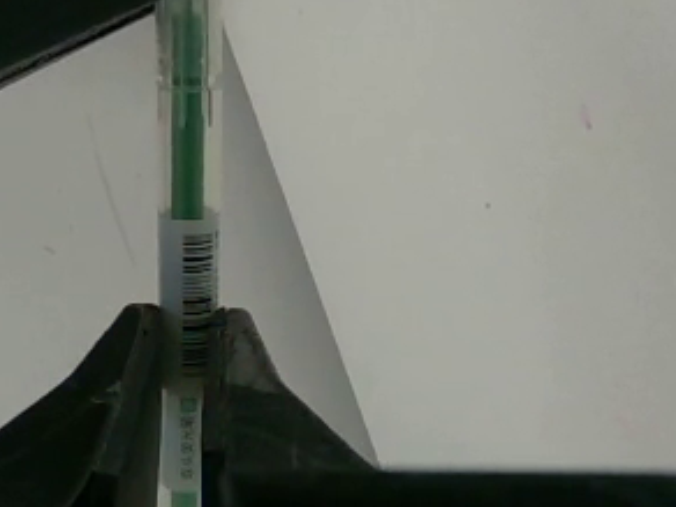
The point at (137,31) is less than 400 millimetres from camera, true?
no
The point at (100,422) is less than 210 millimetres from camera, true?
yes
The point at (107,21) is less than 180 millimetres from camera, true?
yes
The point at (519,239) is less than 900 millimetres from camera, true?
yes
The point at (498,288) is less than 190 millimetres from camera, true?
no
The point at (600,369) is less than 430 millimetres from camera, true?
yes
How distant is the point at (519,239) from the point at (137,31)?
637 millimetres
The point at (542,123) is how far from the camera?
332 millimetres
